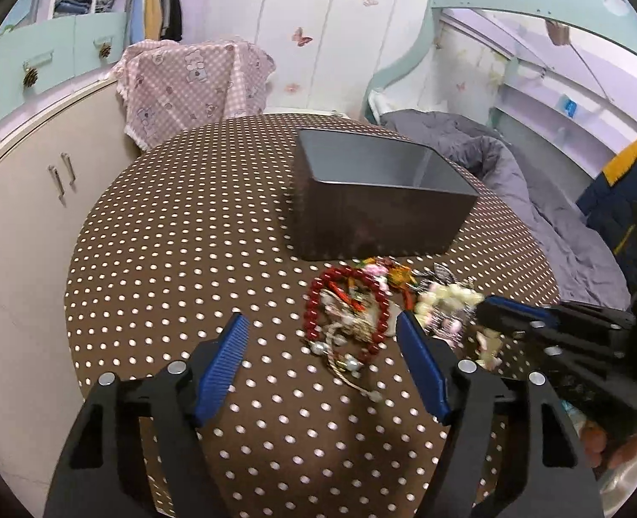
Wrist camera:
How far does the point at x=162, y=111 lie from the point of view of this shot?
It's 0.741 metres away.

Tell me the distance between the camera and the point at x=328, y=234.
0.182 metres from the camera.

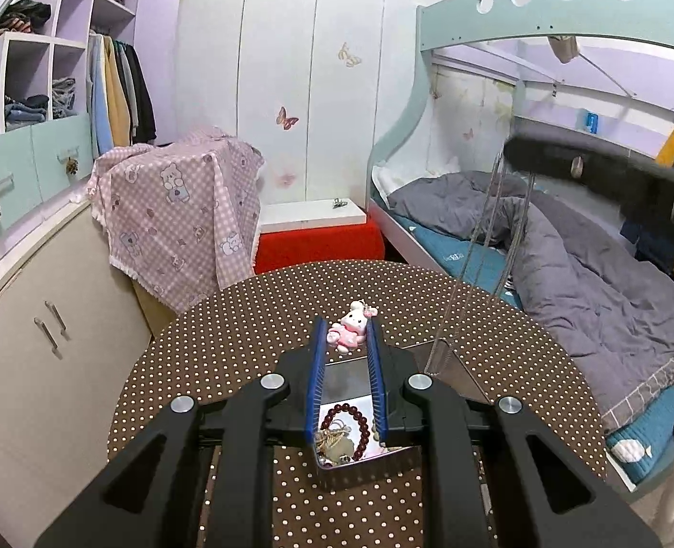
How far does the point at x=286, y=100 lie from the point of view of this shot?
It's 1.354 metres away.

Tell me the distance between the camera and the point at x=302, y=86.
1.332 metres from the camera.

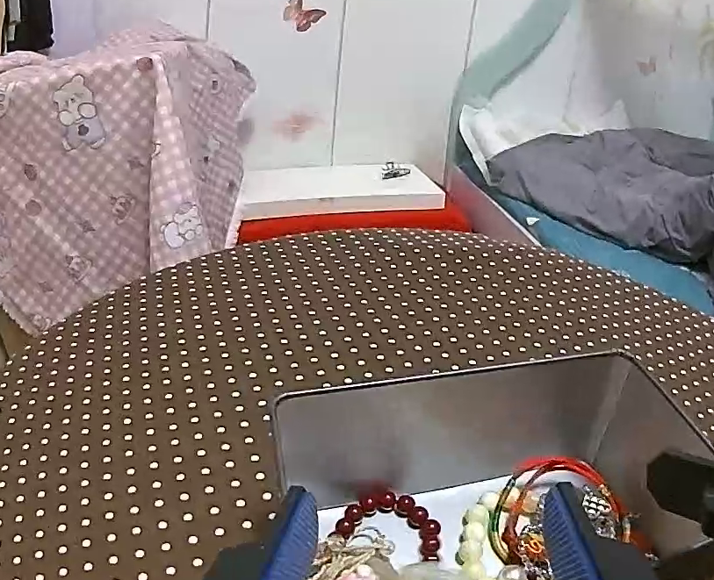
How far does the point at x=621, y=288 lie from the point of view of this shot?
It's 0.384 metres away.

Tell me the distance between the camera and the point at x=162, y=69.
0.790 metres from the camera.

